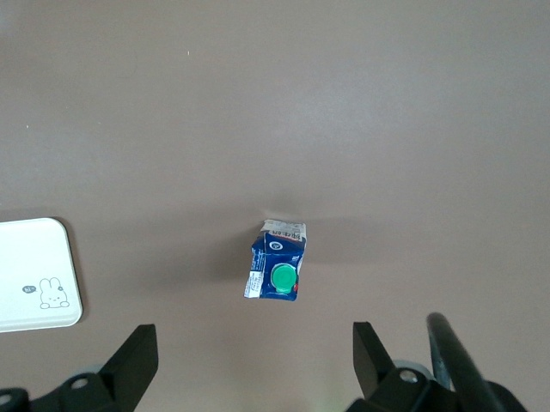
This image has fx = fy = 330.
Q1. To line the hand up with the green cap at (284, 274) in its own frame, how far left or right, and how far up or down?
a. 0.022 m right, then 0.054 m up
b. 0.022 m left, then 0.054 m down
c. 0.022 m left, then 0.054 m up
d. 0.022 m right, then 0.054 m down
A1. d

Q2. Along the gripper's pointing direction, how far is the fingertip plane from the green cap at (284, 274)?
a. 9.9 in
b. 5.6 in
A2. a

